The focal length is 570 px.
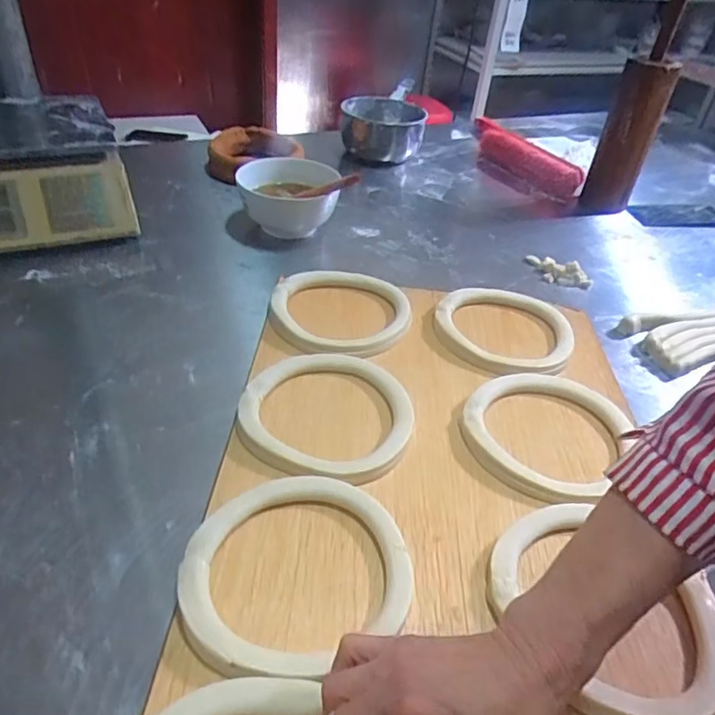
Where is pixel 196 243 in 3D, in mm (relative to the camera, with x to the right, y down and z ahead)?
(-229, -162, 811)

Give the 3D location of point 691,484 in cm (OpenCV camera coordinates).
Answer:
(17.9, 6.8, 30.6)

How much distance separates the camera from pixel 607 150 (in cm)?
101.4

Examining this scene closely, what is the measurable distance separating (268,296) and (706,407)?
0.532 metres

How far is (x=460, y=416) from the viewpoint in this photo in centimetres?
56.5

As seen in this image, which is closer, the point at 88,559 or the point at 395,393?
the point at 88,559

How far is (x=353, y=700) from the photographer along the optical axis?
1.025 feet

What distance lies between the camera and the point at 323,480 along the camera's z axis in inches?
18.76

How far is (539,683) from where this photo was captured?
296mm

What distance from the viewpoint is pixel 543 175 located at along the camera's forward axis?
3.546 feet

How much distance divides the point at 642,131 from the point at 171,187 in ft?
2.578

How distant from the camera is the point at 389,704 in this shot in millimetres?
295

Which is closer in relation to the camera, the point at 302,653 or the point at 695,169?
the point at 302,653

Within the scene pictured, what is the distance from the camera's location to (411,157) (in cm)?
114.6

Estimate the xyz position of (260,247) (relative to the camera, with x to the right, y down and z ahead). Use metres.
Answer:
(-0.144, -0.164, 0.844)

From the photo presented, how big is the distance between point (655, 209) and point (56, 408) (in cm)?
102.9

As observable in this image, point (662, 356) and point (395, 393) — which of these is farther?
point (662, 356)

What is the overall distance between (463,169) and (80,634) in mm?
1022

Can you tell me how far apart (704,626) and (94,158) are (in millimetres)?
856

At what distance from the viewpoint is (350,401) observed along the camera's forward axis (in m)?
0.580

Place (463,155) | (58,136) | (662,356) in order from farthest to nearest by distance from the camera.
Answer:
1. (463,155)
2. (58,136)
3. (662,356)

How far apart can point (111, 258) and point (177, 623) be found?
0.538 metres

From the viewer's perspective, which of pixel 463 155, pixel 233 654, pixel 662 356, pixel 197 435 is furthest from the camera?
pixel 463 155
